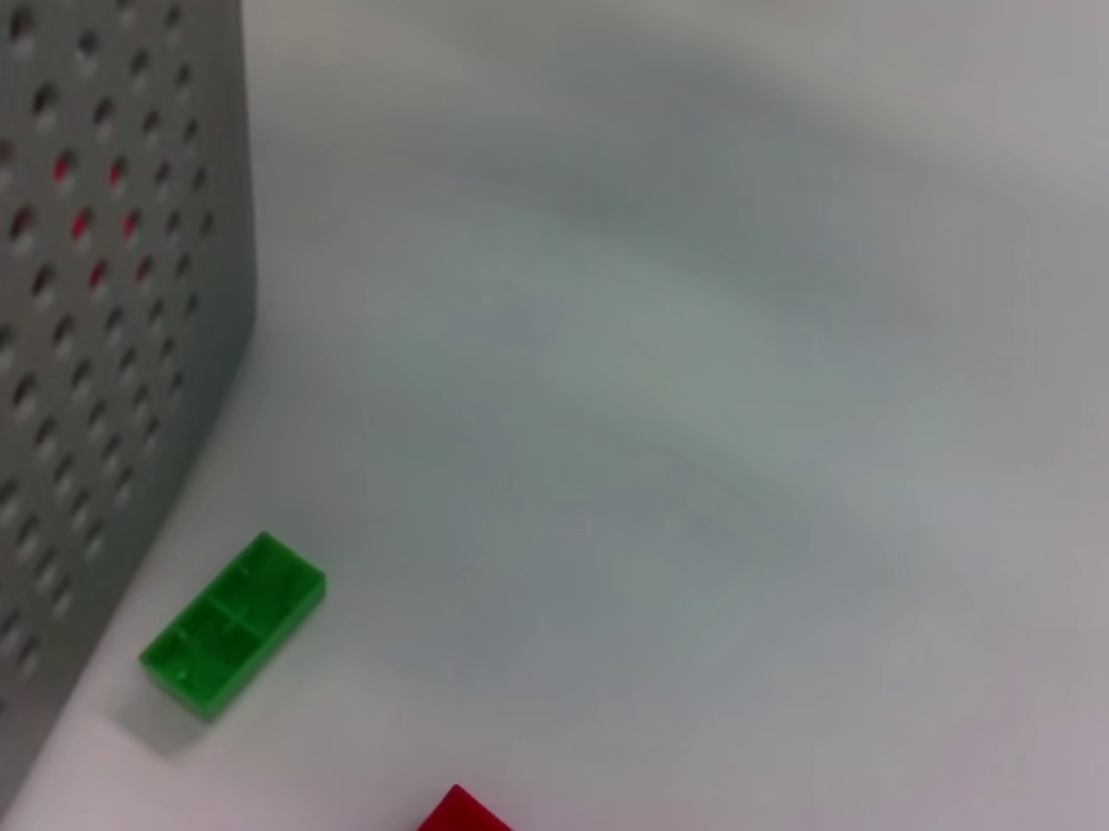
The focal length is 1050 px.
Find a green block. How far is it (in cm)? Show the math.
Location: (205, 657)
Edges: (171, 693), (297, 556)
Size in pixels = √((297 − 171)² + (693 − 556)²) = 186 px
Actual size ≈ 3.2 cm
Depth = focal length × actual size ÷ size in pixels = 1050 × 3.2 ÷ 186 = 18.1 cm
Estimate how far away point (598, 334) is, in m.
0.253
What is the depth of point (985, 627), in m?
0.226
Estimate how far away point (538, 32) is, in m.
0.308
